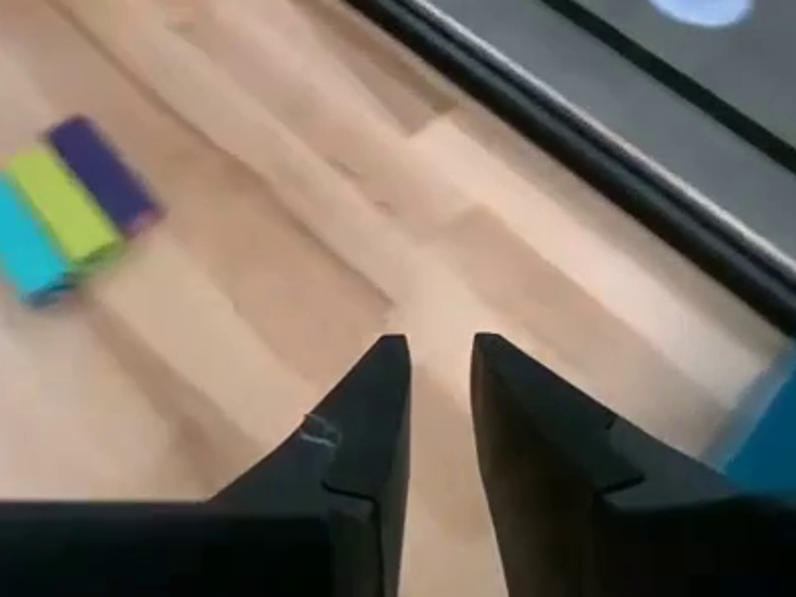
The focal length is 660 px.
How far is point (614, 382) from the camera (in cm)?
29.9
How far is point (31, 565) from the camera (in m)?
0.03
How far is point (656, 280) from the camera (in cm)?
32.7
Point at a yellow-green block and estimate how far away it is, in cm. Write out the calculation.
Location: (83, 232)
Edges: (45, 220), (86, 191)
Size in pixels = √((86 − 45)² + (220 − 191)²) = 50 px
True size ≈ 2.3 cm
Distance from the camera = focal length × true size / size in pixels = 660 × 2.3 / 50 = 30.4 cm
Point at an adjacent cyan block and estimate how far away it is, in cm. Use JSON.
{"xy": [7, 230], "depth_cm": 30.7}
